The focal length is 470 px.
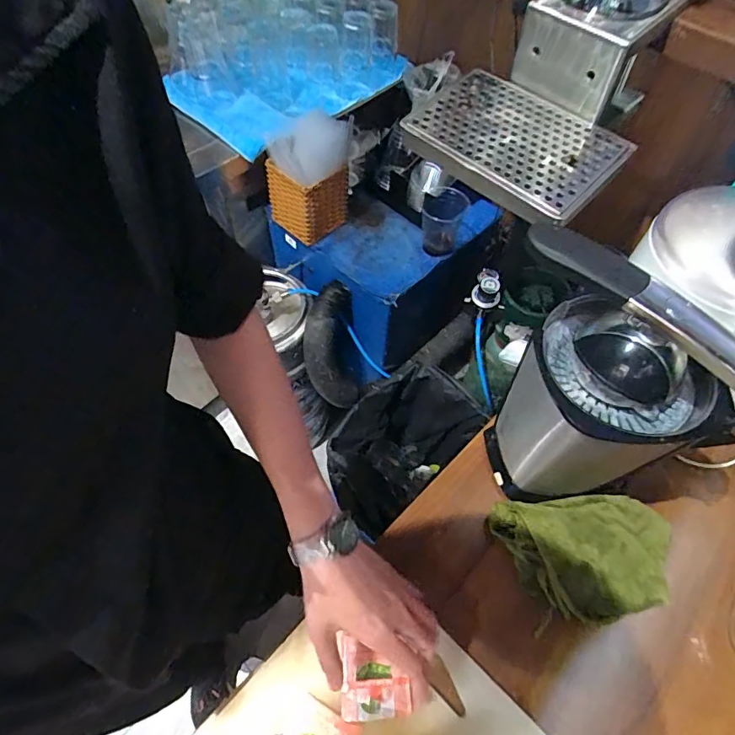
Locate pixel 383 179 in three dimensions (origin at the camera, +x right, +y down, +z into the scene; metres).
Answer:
(0.036, -0.409, 1.027)

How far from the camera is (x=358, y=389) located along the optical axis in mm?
1079

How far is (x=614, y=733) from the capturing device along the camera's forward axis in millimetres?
457

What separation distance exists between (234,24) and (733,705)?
50.37 inches

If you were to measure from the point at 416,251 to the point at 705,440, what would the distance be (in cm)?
68.7

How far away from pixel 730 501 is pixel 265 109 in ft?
3.39

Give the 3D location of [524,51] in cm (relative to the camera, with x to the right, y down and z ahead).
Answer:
(18.5, -37.1, 55.3)

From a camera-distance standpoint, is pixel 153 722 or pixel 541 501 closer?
pixel 541 501

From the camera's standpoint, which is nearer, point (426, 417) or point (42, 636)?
point (42, 636)

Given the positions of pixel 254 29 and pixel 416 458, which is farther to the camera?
pixel 416 458

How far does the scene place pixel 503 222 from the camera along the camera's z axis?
3.325ft

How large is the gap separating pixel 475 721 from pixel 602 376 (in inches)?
13.58

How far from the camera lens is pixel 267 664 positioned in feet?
1.52

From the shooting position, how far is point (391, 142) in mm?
999

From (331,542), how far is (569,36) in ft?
1.89

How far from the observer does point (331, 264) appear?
0.98 m

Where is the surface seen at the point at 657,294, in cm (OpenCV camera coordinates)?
(23.3, -5.8, 37.7)

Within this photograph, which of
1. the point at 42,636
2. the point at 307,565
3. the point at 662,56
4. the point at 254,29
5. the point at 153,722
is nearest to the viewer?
the point at 42,636

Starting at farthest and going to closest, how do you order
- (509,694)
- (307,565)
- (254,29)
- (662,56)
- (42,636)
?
1. (254,29)
2. (662,56)
3. (509,694)
4. (307,565)
5. (42,636)

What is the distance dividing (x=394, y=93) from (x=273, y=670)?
990mm

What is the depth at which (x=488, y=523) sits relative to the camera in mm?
545

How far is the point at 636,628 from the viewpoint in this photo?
1.650ft

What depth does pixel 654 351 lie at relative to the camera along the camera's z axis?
39.4 centimetres
